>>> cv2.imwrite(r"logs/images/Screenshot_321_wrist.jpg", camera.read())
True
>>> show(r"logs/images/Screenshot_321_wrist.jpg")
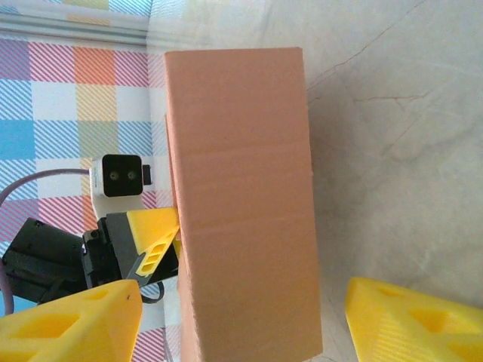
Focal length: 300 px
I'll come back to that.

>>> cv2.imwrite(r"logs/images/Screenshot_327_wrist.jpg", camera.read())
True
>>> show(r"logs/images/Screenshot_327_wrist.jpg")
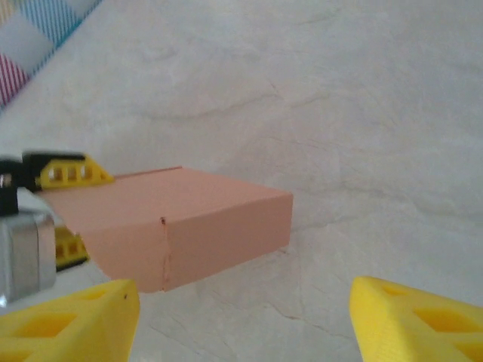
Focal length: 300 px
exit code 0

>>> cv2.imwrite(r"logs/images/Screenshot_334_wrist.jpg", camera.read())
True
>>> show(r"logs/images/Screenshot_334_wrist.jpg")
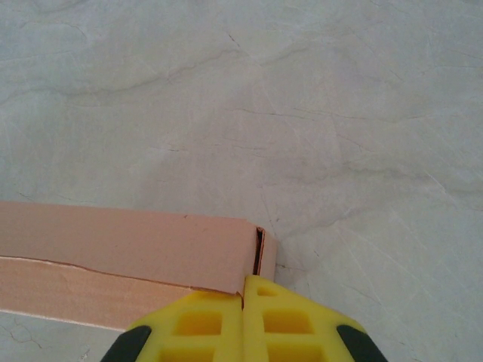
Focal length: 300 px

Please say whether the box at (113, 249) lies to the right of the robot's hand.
no

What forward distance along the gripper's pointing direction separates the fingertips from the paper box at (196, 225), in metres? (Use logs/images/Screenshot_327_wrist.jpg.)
0.064 meters

